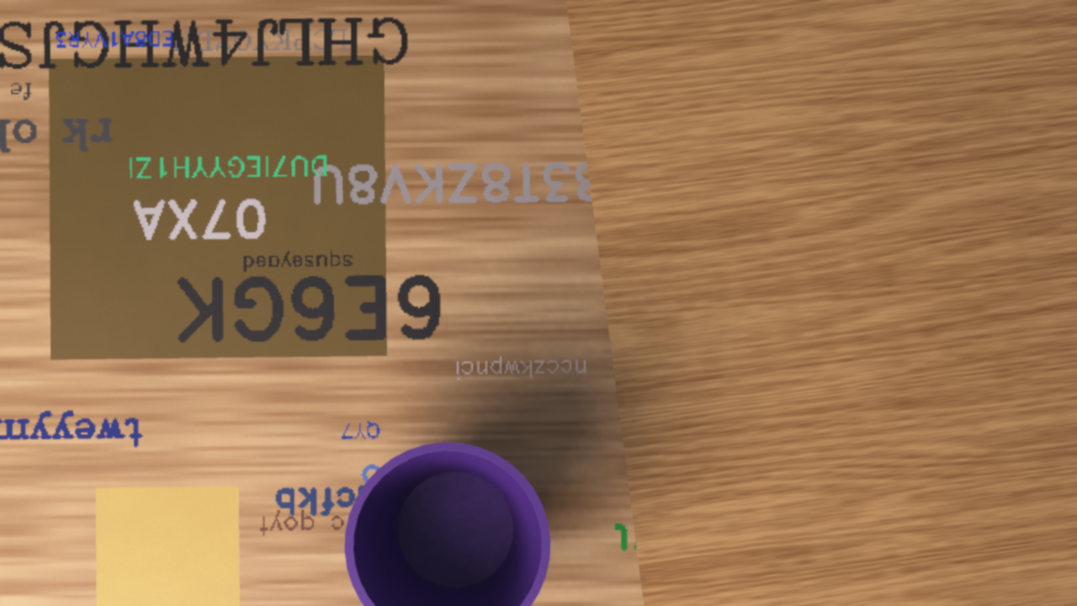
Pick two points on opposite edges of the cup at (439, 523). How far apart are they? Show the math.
Real size ~ 6.7 cm
Endpoints: (347, 523), (548, 523)
Size in the image = 548 - 347 = 201 px
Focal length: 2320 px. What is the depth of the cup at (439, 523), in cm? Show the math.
Distance = focal length * real size / size in the image = 2320 * 6.7 / 201 = 77.3 cm
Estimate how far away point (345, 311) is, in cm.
86.0
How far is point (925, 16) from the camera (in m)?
0.86
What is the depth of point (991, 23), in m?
0.86
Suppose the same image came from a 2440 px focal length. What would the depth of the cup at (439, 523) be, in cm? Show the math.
Distance = focal length * real size / size in the image = 2440 * 6.7 / 201 = 81.3 cm
